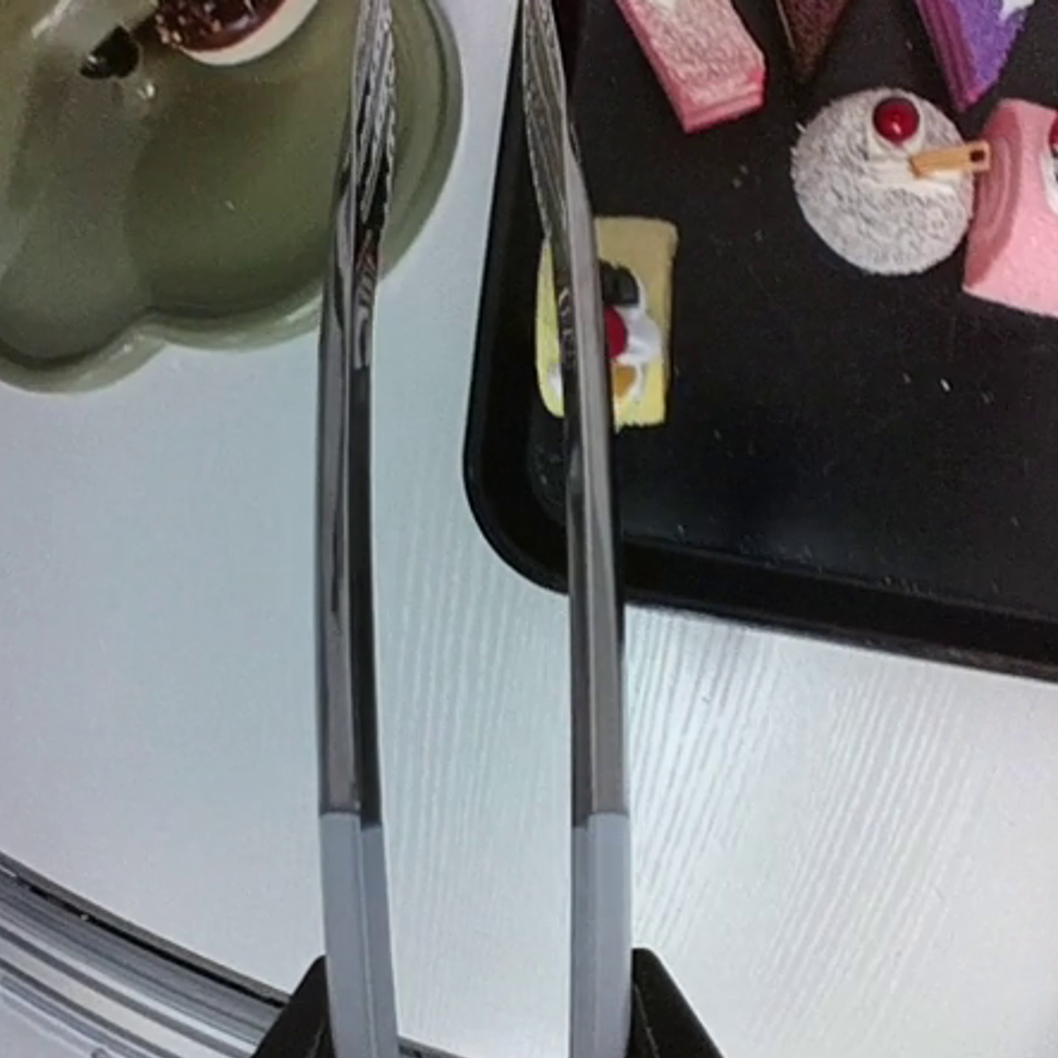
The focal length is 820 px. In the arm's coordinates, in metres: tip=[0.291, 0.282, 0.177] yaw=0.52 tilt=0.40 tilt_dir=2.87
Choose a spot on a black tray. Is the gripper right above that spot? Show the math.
Black tray: pixel (894, 464)
Going straight down, the gripper lands at: (486, 993)
Error right in the picture ~ 0.079 m
Error up in the picture ~ 0.059 m
Picture right, in the arm's axes = (cos(yaw), sin(yaw)) = (cos(0.52), sin(0.52)) = (0.868, 0.497)
Picture up, in the arm's axes = (-sin(yaw), cos(yaw)) = (-0.497, 0.868)
Move = error right * picture right + error up * picture up = 0.079 * (0.868, 0.497) + 0.059 * (-0.497, 0.868) = (0.039, 0.090) m
Target = tip + move = (0.291, 0.282) + (0.039, 0.090) = (0.330, 0.372) m
Distance to move = sqrt(0.039**2 + 0.090**2) = 0.098 m
Lined up (within 0.02 m)? 0.098 >= 0.02, so no
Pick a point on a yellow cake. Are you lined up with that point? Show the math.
Yellow cake: pixel (638, 244)
Going straight down, the gripper lands at: (486, 993)
Error right in the picture ~ 0.003 m
Error up in the picture ~ 0.117 m
Picture right, in the arm's axes = (cos(yaw), sin(yaw)) = (cos(0.52), sin(0.52)) = (0.868, 0.497)
Picture up, in the arm's axes = (-sin(yaw), cos(yaw)) = (-0.497, 0.868)
Move = error right * picture right + error up * picture up = 0.003 * (0.868, 0.497) + 0.117 * (-0.497, 0.868) = (-0.056, 0.103) m
Target = tip + move = (0.291, 0.282) + (-0.056, 0.103) = (0.235, 0.385) m
Distance to move = sqrt((-0.056)**2 + 0.103**2) = 0.117 m
Lined up (within 0.02 m)? 0.117 >= 0.02, so no
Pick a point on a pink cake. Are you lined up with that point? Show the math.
Pink cake: pixel (703, 53)
Going straight down, the gripper lands at: (486, 993)
Error right in the picture ~ 0.023 m
Error up in the picture ~ 0.175 m
Picture right, in the arm's axes = (cos(yaw), sin(yaw)) = (cos(0.52), sin(0.52)) = (0.868, 0.497)
Picture up, in the arm's axes = (-sin(yaw), cos(yaw)) = (-0.497, 0.868)
Move = error right * picture right + error up * picture up = 0.023 * (0.868, 0.497) + 0.175 * (-0.497, 0.868) = (-0.067, 0.163) m
Target = tip + move = (0.291, 0.282) + (-0.067, 0.163) = (0.224, 0.445) m
Distance to move = sqrt((-0.067)**2 + 0.163**2) = 0.176 m
Lined up (within 0.02 m)? 0.176 >= 0.02, so no
